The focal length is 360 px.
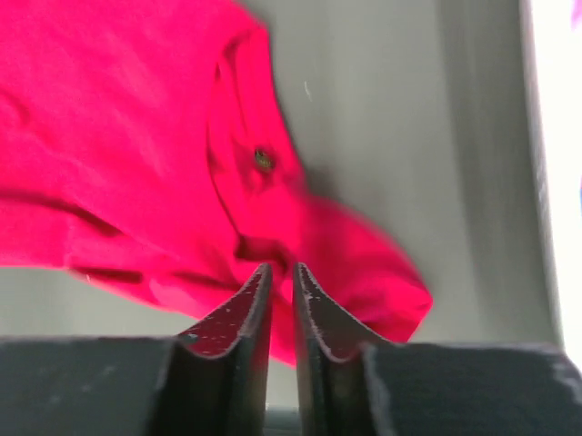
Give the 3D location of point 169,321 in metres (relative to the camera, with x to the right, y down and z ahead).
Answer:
(-0.102, 0.084, 0.299)

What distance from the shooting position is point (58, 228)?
0.919 feet

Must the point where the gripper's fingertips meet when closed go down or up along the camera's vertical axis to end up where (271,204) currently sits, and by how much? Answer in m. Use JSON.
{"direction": "up", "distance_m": 0.031}

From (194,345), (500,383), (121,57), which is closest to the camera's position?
(500,383)

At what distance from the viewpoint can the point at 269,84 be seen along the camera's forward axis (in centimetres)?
23.4

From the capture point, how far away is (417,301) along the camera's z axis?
23.2 centimetres

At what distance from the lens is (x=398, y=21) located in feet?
0.70

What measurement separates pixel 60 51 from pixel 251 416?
12.14 inches

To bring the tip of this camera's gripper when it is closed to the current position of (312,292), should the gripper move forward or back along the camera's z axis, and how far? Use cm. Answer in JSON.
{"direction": "back", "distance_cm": 4.2}

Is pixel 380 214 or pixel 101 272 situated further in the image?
pixel 101 272

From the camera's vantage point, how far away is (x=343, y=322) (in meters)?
0.09

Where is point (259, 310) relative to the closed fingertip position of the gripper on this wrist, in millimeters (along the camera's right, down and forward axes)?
(-5, 4, -54)

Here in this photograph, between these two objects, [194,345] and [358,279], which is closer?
[194,345]

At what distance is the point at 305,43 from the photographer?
22.8cm

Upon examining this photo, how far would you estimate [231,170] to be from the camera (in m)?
0.25

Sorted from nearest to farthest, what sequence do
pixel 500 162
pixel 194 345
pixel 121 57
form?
pixel 194 345 → pixel 500 162 → pixel 121 57

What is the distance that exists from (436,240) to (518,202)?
0.174 feet

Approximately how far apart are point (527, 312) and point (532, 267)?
0.03 metres

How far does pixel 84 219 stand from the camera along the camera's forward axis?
276mm

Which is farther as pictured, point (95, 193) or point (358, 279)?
point (95, 193)

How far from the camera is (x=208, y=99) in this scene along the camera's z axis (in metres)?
0.24

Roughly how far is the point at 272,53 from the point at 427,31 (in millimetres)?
97

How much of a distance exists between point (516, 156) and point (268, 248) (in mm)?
166

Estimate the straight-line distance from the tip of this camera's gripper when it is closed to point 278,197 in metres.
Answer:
0.10

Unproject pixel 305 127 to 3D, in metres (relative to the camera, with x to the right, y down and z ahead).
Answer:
(0.010, -0.063, 0.239)

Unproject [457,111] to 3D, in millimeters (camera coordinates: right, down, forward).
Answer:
(101, -66, 214)

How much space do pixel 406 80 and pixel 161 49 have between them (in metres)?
0.17
